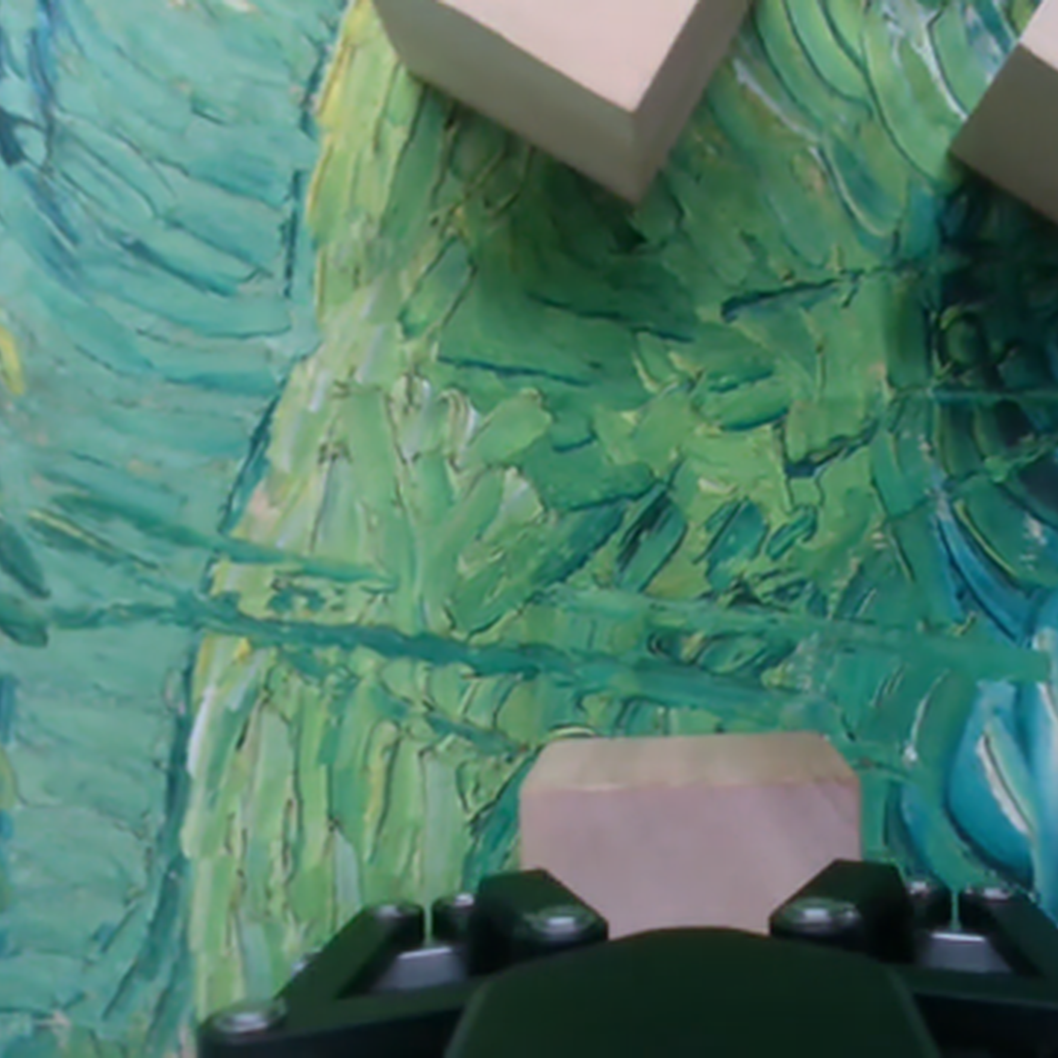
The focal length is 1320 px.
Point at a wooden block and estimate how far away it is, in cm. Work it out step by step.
Pixel: (686, 827)
Endpoints: (521, 837), (859, 830)
Size in pixels = √((859 - 521)² + (837 - 830)²) = 338 px
Physical size ≈ 5.8 cm
Depth = focal length · physical size / size in pixels = 1320 · 5.8 / 338 = 22.7 cm
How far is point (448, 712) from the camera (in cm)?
28.9
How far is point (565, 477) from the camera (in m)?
0.292
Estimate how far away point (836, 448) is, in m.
0.295
